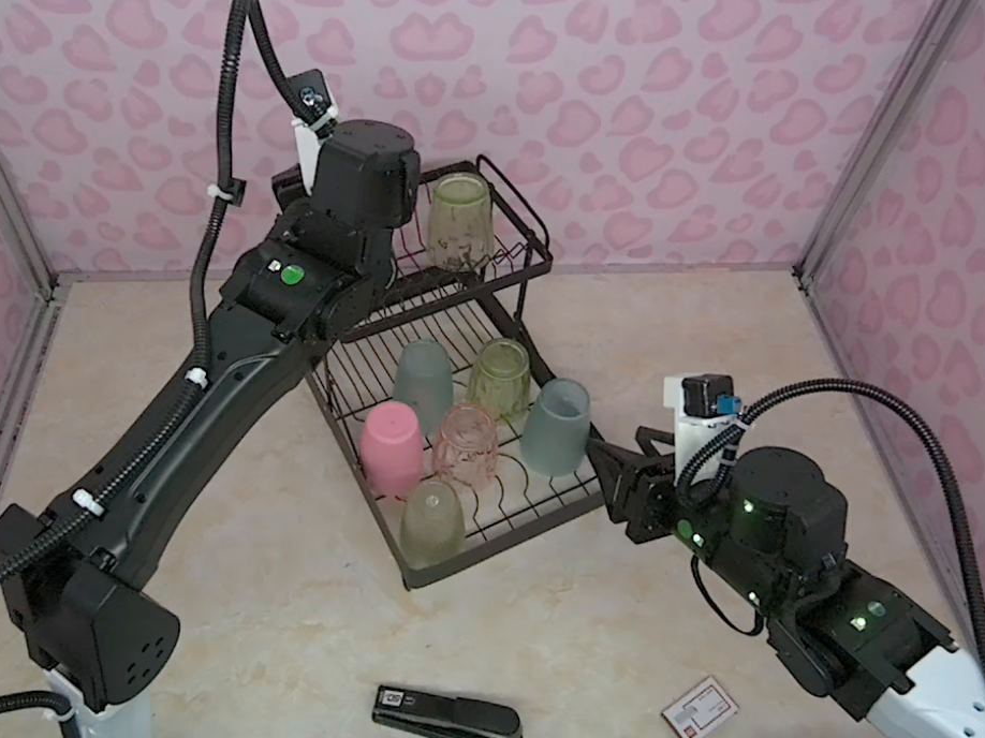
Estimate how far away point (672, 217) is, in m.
1.195
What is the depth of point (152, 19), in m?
0.961
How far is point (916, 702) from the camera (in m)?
0.493
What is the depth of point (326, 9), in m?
0.950
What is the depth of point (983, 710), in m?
0.486
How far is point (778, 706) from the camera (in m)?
0.832
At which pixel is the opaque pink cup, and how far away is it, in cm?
(390, 434), 89.5 cm
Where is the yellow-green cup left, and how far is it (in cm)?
(460, 204), 91.2 cm
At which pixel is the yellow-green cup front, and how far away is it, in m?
(432, 513), 0.853 m
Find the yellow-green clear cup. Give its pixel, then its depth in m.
(497, 378), 0.968 m
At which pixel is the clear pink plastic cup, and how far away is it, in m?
(464, 439), 0.970 m
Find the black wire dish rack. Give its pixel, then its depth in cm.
(468, 438), 96.7 cm
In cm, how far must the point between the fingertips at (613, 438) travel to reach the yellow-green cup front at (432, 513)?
21.3
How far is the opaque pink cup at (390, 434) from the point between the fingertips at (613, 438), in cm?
25.3
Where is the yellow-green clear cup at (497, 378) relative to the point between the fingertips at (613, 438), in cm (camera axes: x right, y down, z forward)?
-7.8, -4.6, 21.7
